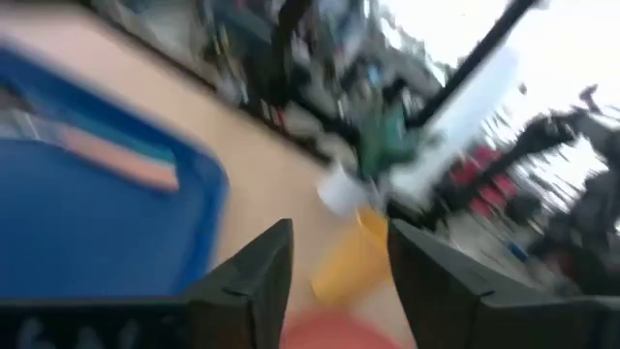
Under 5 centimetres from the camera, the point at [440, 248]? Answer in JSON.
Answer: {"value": false}
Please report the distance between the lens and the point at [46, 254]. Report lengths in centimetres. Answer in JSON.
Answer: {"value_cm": 23.9}
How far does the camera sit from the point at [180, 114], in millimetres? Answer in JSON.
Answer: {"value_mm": 551}
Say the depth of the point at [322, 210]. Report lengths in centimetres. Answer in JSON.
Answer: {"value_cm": 59.9}
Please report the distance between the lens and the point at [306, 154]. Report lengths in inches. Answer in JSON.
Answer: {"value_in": 31.2}
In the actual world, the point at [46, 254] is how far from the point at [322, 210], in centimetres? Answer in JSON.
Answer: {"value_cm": 42.3}
